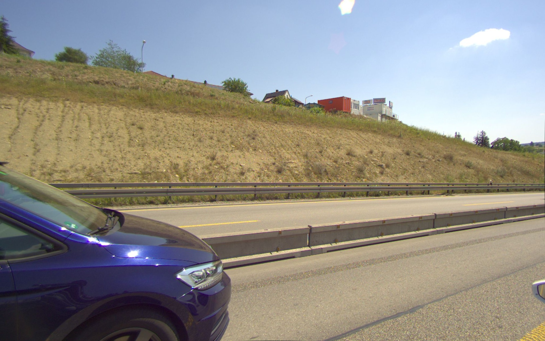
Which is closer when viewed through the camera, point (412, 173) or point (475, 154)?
point (412, 173)

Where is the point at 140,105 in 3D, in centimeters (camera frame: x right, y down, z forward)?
(-1026, -490, 2141)

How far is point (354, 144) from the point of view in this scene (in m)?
29.7

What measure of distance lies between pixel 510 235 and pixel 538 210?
5766 millimetres

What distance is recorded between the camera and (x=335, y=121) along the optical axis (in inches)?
1342

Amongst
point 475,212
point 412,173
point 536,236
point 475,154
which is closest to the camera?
point 536,236

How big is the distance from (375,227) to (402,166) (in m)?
25.5

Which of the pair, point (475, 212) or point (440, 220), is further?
point (475, 212)

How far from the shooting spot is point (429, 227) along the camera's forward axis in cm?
711

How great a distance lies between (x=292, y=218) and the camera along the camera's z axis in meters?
8.69

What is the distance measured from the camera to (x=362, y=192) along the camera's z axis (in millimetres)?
17634

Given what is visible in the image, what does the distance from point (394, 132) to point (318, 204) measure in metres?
29.9

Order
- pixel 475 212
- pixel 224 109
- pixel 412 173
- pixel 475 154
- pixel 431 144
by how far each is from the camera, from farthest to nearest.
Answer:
pixel 475 154 > pixel 431 144 > pixel 412 173 > pixel 224 109 > pixel 475 212

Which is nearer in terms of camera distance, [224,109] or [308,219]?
[308,219]

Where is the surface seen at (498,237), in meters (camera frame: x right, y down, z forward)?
(5.27, 1.48, 6.58)

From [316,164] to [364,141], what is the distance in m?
11.8

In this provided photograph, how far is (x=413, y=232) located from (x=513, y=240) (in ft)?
7.01

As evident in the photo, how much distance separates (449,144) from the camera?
42.7m

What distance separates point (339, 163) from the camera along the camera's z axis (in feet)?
80.0

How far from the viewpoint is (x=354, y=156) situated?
88.7 ft

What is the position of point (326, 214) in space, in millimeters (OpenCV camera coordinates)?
(1750, 1349, 9424)

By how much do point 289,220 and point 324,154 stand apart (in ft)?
57.9

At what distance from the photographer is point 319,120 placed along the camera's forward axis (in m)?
32.3
